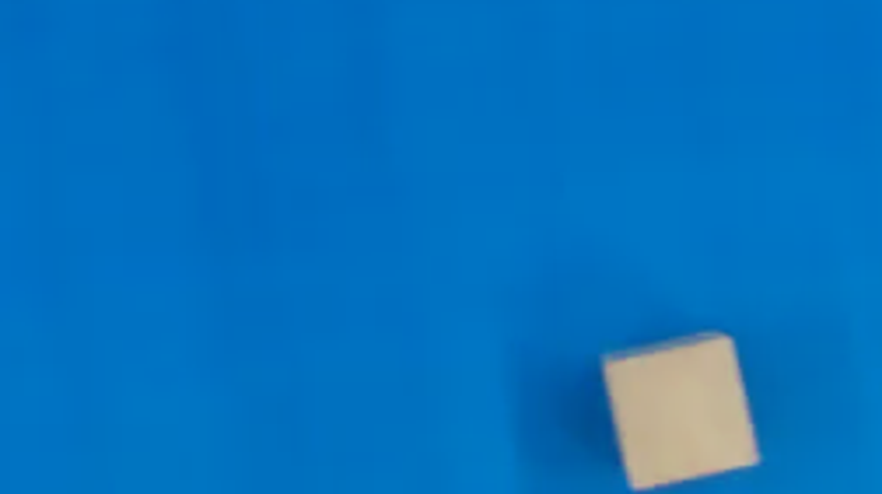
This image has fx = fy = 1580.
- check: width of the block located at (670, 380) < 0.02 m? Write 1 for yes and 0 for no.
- 0
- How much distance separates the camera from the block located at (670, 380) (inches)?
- It's about 15.0 in away.
